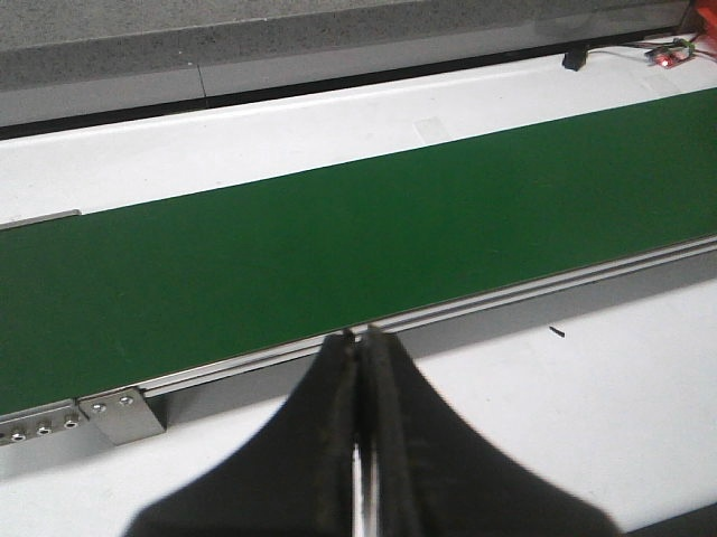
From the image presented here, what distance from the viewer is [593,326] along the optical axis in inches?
16.87

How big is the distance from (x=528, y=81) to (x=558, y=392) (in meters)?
0.38

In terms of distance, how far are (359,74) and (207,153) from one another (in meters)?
0.19

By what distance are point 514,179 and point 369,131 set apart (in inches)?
7.57

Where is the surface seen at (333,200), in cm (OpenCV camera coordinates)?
(-2.0, -3.3, 41.9)

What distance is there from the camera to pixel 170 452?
36.9 cm

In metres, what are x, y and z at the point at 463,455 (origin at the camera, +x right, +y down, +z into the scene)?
(0.014, 0.028, 0.072)

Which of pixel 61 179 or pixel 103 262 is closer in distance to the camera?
pixel 103 262

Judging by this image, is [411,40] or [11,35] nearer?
[11,35]

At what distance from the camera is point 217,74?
0.57 m

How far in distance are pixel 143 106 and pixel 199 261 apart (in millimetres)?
280

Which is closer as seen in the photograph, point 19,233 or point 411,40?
point 19,233

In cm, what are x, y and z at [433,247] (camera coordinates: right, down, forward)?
(5.2, 0.3, 38.9)

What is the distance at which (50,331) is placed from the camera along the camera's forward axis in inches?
13.73

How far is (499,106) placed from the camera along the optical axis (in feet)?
1.96

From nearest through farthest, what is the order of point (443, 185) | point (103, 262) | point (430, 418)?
point (430, 418)
point (103, 262)
point (443, 185)

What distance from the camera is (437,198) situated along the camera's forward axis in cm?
41.9

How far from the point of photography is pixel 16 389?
1.062 feet

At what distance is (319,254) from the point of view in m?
0.39

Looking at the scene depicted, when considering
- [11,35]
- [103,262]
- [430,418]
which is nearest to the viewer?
[430,418]

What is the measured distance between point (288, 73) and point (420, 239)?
0.970 ft

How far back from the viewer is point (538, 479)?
0.07m

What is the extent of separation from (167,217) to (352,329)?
0.548 ft
